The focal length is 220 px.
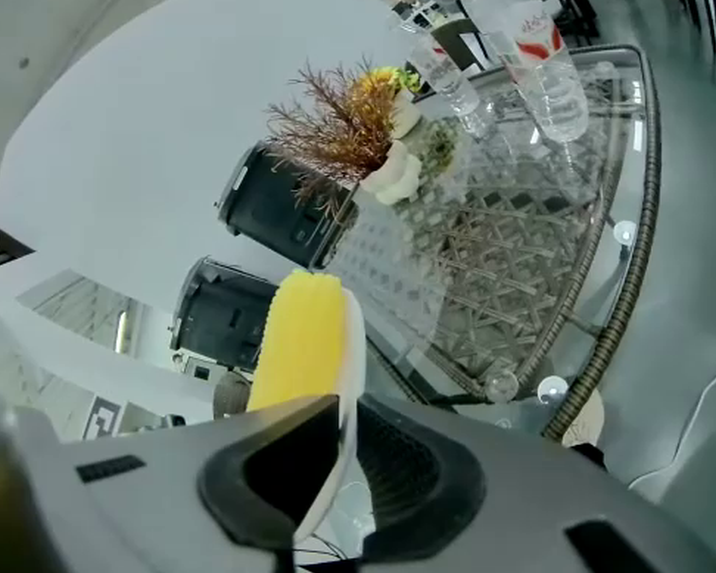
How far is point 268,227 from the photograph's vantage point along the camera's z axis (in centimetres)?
123.3

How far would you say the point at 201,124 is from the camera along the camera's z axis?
1.235 metres

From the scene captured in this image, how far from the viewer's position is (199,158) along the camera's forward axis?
1329 mm

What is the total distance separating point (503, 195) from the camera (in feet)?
0.836

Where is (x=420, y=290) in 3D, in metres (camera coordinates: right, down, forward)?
(0.089, 0.006, 0.309)

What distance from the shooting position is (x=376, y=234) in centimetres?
45.1

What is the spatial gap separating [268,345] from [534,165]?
35.8cm

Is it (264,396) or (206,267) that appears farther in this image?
(206,267)

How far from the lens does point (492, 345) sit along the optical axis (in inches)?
7.97

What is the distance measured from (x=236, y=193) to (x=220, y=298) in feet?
2.039

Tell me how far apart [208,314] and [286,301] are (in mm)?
1365

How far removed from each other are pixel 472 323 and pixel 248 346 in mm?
1436

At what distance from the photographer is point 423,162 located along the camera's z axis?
419mm

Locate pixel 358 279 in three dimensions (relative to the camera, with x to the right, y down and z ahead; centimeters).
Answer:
(0.1, -1.5, 43.7)

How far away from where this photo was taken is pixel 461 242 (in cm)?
28.4

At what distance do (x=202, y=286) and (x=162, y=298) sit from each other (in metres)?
0.947

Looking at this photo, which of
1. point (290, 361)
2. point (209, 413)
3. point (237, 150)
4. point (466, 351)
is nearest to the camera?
point (290, 361)

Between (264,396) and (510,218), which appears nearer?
(264,396)

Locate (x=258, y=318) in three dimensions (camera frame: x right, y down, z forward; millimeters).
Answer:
(-631, 205, 1329)

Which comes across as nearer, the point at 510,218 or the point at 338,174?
the point at 510,218

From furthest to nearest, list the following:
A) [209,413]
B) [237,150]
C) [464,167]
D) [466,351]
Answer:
[237,150], [209,413], [464,167], [466,351]

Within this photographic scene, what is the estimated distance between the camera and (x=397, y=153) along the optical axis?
1.132 ft

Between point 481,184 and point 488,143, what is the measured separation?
0.298ft
